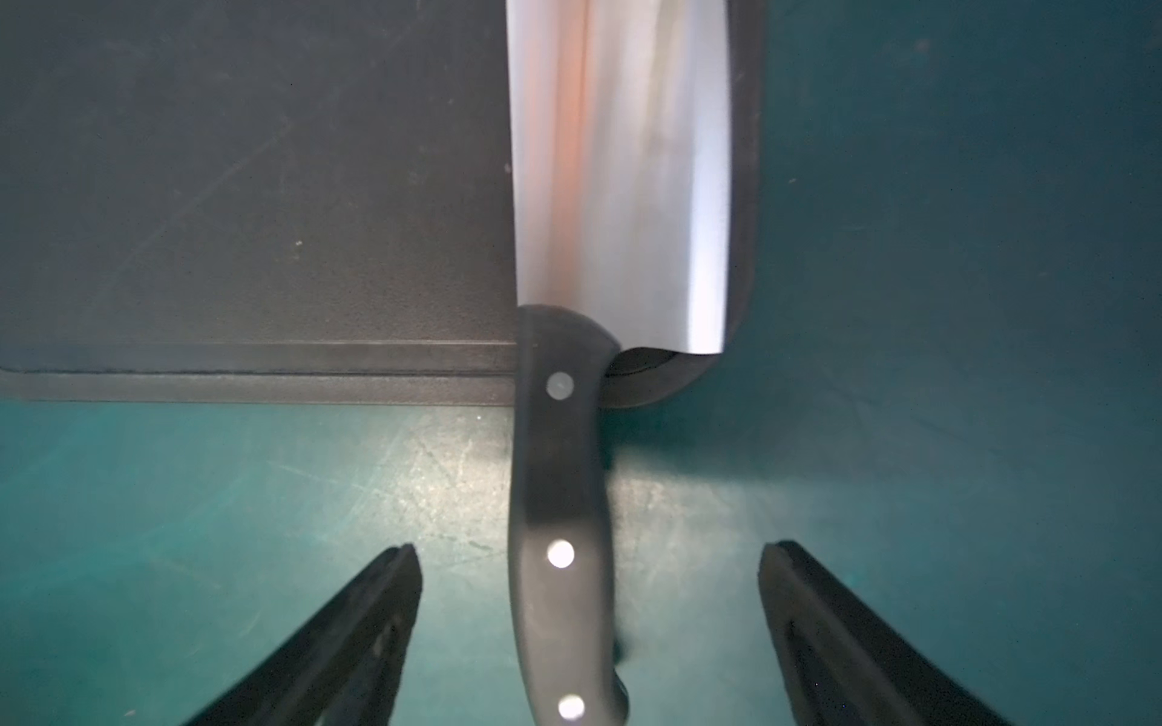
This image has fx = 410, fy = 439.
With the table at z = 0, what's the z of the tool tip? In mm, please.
About 48 mm
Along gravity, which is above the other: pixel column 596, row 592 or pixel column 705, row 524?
Pixel column 596, row 592
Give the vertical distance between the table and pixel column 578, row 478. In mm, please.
About 24 mm
